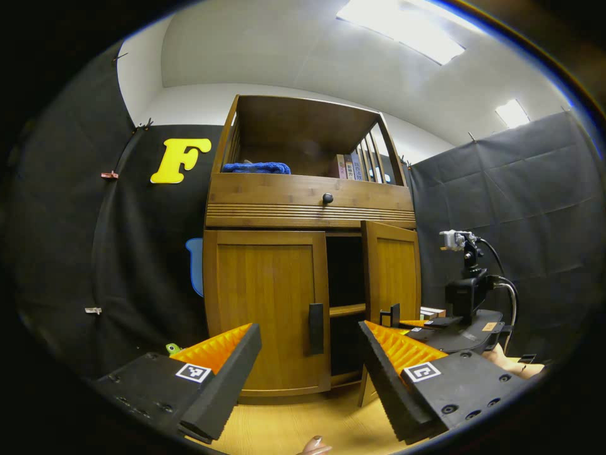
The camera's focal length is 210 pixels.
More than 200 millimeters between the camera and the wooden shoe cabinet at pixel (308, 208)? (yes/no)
yes

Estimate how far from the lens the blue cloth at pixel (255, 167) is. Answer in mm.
533 millimeters

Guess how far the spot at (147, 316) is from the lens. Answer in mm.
636 millimeters

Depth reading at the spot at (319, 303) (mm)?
430 millimeters

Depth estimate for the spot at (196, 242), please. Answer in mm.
814 millimeters

